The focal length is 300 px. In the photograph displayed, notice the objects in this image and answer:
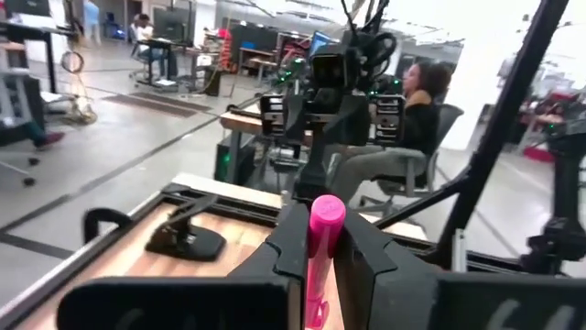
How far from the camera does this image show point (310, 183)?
70.2 cm

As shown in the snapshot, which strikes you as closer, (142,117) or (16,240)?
(16,240)

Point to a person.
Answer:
[413,119]

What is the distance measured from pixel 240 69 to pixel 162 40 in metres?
1.424

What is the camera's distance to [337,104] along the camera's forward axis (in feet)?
1.226

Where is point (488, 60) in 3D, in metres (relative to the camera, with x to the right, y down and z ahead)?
(2.897, -1.592, 4.392)

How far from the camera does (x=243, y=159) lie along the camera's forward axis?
6.986 ft

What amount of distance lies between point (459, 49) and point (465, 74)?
39.2 cm

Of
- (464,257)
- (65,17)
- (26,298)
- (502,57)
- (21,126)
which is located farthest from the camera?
(502,57)

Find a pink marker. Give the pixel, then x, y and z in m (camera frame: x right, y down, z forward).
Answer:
[322, 240], at (0.009, 0.023, 0.091)

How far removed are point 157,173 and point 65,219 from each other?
0.913 meters

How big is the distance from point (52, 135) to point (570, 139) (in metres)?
3.964

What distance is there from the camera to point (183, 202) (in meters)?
0.764

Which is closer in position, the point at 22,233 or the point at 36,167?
the point at 22,233

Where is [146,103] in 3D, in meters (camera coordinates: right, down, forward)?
(-2.484, -1.078, 4.949)

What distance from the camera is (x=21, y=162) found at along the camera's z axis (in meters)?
2.561

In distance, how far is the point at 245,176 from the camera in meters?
2.331

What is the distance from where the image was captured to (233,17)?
5.080 meters

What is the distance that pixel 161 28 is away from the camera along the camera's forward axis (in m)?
5.167
